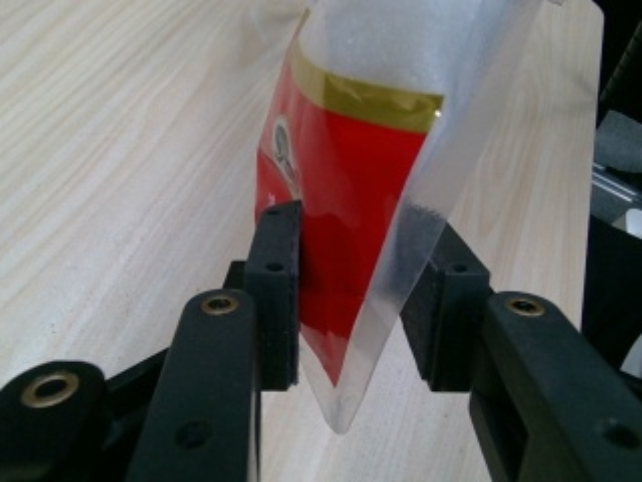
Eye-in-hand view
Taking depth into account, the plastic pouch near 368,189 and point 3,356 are 16.8 cm apart.
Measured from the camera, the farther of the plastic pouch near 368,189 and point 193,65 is point 193,65.
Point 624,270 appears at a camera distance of 35.4 cm.
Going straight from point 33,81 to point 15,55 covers 2.3 cm.
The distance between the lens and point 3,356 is 16.9 cm.
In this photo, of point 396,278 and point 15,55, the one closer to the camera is point 396,278.
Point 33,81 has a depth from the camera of 23.7 cm.
